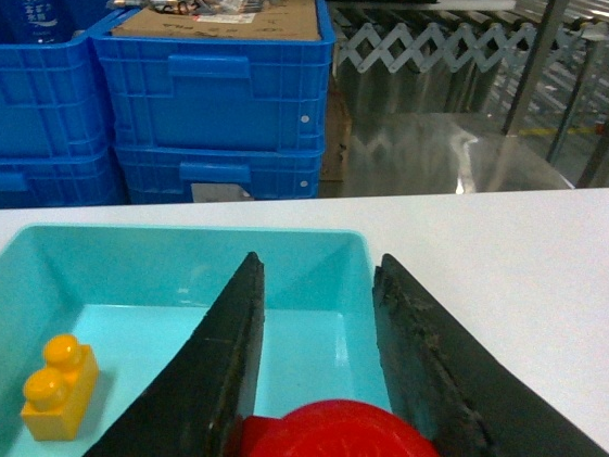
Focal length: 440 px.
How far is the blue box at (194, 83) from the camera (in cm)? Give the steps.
Actual size ≈ 29.8 cm
Endpoints: (110, 91), (328, 71)
Apparent size = √((328 - 110)² + (91 - 71)²) = 219 px
Distance from the camera = focal length × actual size / apparent size = 440 × 29.8 / 219 = 59.9 cm
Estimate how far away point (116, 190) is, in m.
0.685
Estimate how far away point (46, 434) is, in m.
0.321
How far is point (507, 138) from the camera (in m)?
1.382
